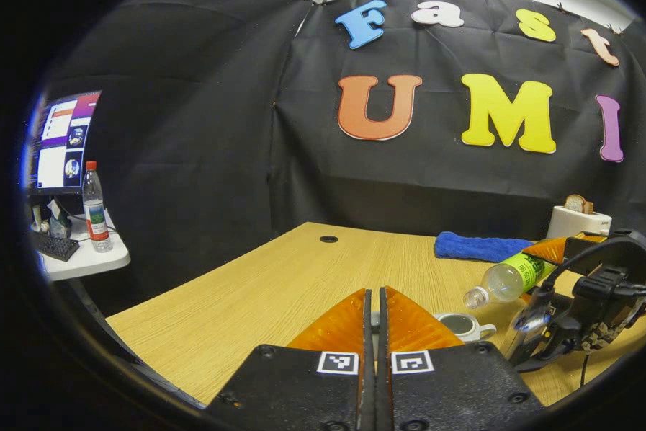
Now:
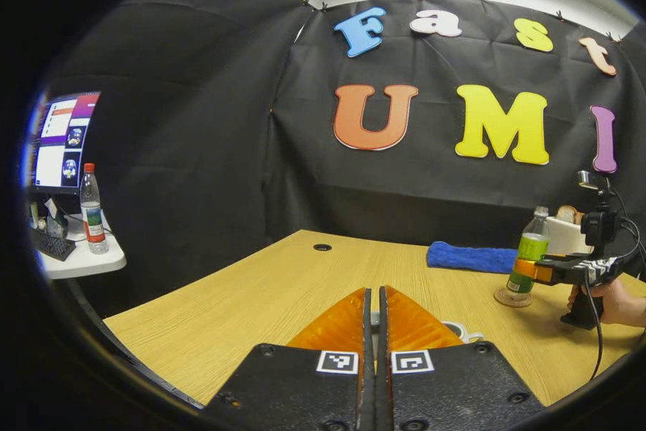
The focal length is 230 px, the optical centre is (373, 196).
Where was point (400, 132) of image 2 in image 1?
[405, 121]
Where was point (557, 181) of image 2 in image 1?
[564, 169]
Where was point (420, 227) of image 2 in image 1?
[427, 217]
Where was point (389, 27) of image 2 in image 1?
[390, 19]
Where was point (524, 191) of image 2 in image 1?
[532, 179]
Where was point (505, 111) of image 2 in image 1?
[511, 100]
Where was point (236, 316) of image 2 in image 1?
[240, 310]
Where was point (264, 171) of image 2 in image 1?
[269, 165]
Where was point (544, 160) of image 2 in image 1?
[551, 148]
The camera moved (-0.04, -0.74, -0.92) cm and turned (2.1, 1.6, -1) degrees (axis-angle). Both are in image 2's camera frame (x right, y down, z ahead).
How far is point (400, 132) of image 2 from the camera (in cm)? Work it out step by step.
Same point in image 1: (405, 121)
Lens distortion: too large to triangulate
Depth ≈ 77.1 cm
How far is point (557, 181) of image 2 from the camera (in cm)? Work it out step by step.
Same point in image 1: (564, 169)
Lens distortion: too large to triangulate
Depth ≈ 59.7 cm
